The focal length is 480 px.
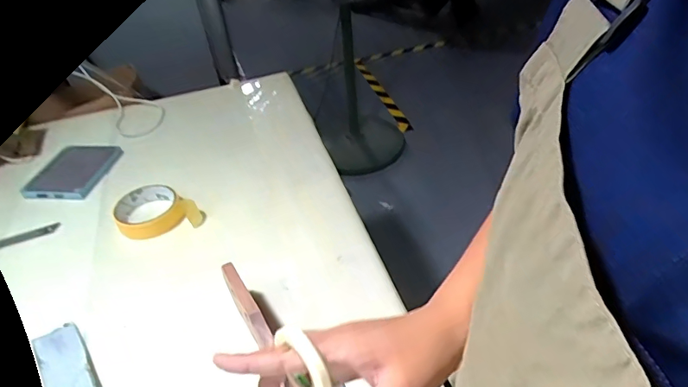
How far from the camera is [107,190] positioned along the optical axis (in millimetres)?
703

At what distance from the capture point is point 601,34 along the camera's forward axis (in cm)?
17.7

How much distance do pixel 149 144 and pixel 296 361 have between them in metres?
0.60

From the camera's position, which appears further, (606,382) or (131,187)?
(131,187)

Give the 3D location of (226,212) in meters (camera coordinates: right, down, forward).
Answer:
(-0.165, 0.026, 0.675)

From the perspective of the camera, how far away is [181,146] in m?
0.77

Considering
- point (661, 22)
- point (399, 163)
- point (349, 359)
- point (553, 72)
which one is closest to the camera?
point (661, 22)

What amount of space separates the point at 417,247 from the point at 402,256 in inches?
2.79

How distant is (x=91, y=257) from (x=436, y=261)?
145.3 cm

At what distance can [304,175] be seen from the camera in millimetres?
694

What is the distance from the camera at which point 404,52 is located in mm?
2082

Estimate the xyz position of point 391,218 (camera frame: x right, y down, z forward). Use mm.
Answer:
(164, 89, 1680)

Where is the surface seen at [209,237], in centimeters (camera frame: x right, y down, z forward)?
(-17.2, 5.6, 61.7)

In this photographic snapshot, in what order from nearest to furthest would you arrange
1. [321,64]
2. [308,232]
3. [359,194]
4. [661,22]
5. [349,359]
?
[661,22] → [349,359] → [308,232] → [359,194] → [321,64]

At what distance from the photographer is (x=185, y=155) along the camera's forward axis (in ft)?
2.50

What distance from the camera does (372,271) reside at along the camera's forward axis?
55.0 centimetres

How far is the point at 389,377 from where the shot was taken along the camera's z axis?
0.28 meters

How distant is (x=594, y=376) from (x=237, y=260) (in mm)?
499

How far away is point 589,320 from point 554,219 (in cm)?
3.5

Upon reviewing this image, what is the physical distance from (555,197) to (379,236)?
156.4cm

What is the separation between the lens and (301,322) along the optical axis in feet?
1.71

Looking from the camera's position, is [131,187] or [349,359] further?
[131,187]
